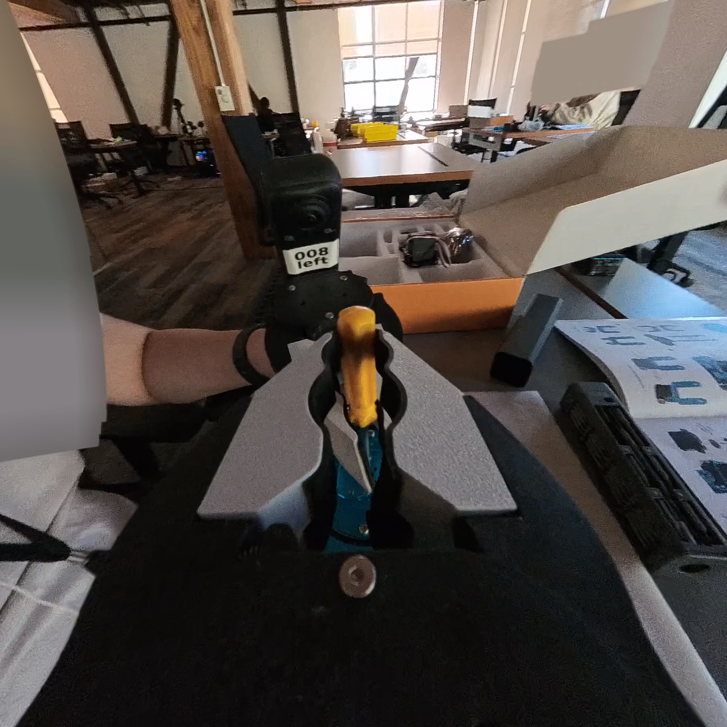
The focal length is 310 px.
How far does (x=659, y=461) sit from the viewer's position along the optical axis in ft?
0.840

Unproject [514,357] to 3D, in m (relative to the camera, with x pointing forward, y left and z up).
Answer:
(0.366, -0.179, 0.007)

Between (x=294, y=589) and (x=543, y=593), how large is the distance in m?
0.039

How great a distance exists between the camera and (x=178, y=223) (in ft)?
12.656

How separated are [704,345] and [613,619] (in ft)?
1.721

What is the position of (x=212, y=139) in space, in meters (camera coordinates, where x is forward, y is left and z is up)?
(2.178, 1.074, 1.591)

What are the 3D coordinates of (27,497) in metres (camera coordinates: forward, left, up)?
(0.228, 0.250, -0.099)

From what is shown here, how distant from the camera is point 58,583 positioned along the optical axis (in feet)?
0.733

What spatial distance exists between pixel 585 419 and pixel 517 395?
74 millimetres

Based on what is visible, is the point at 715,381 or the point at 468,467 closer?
the point at 468,467

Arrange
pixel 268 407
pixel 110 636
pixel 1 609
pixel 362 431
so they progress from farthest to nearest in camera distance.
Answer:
pixel 1 609 → pixel 362 431 → pixel 268 407 → pixel 110 636

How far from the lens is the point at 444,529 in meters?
0.062

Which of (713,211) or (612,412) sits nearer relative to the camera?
(612,412)

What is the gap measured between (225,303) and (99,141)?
16.579ft

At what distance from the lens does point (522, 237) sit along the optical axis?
51.9cm

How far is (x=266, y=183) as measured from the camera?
0.163 metres

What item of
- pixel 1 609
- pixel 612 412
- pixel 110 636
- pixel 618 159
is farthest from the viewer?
pixel 618 159

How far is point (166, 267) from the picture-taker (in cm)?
269.8

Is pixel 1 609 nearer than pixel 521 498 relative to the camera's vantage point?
No

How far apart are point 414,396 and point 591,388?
318 mm

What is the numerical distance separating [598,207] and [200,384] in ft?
1.710

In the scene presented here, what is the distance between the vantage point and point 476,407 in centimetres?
9.1

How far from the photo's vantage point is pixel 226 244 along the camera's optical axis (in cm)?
308.2
